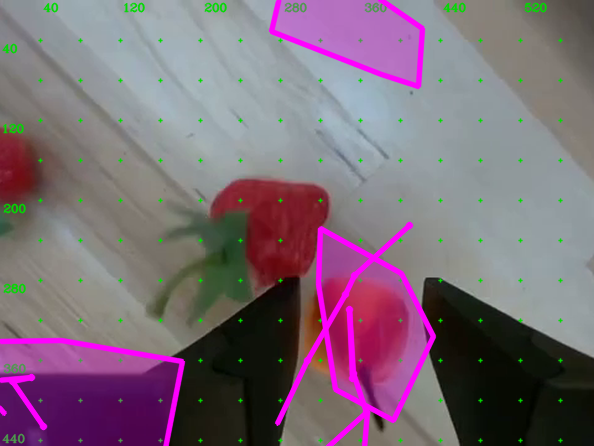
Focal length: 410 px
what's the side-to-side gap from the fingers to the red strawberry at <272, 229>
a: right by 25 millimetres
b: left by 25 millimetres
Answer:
b
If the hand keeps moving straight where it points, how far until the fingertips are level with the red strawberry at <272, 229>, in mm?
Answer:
10 millimetres
